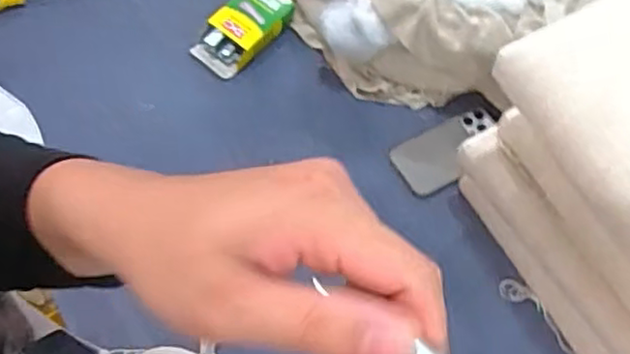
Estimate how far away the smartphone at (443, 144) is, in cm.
92.5
